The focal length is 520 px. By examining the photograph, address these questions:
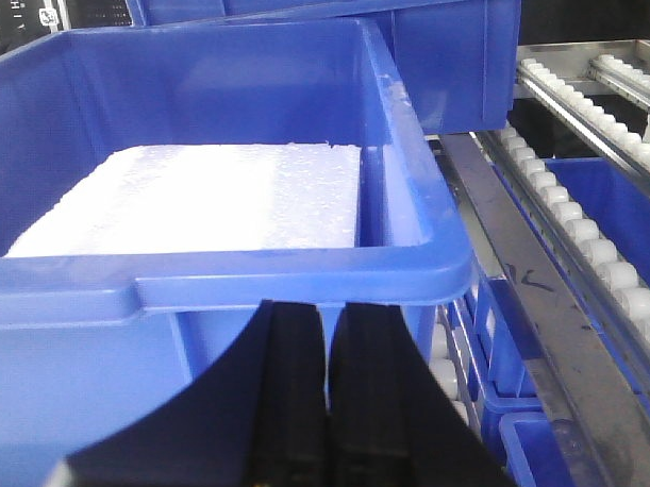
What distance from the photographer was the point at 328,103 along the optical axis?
1.900 feet

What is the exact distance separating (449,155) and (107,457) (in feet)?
2.036

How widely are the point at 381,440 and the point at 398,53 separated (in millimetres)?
616

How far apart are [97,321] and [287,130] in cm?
44.3

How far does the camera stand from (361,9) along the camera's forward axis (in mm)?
599

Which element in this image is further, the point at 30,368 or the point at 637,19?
the point at 637,19

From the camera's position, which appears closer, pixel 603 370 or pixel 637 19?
pixel 603 370

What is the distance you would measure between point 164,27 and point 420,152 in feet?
1.433

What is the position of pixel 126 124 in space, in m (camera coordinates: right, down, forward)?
(-0.229, -0.137, 0.602)

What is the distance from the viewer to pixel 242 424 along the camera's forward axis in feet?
0.249

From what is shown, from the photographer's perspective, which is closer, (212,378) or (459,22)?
(212,378)

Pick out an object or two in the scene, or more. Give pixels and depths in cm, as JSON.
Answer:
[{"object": "blue crate", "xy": [231, 280], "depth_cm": 18.4}]

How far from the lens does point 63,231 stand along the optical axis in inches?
15.50

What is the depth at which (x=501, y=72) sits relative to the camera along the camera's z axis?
637 mm

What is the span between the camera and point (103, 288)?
0.177 metres

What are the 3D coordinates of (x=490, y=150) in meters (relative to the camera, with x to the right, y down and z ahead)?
(0.224, -0.126, 0.719)

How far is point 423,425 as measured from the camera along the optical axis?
8.1cm

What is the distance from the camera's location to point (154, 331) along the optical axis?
203 millimetres
